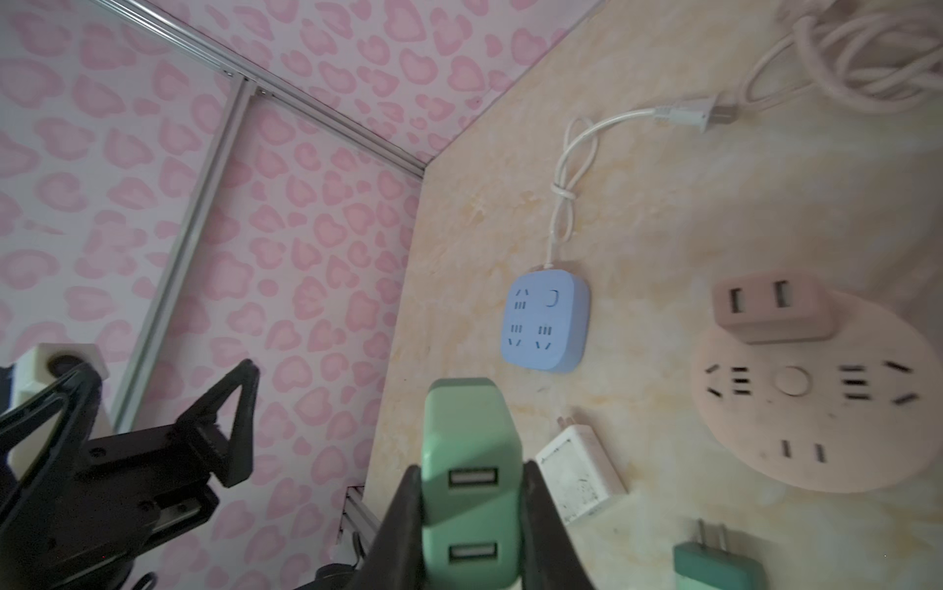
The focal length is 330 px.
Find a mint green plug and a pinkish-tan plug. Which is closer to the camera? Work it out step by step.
Mint green plug: pixel (470, 434), depth ≈ 8.0 cm
Pinkish-tan plug: pixel (769, 311), depth ≈ 16.2 cm
Depths: 8.0 < 16.2
Closer to the camera: mint green plug
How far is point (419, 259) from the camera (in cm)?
70.9
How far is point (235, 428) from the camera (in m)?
0.21
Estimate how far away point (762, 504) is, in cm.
20.0
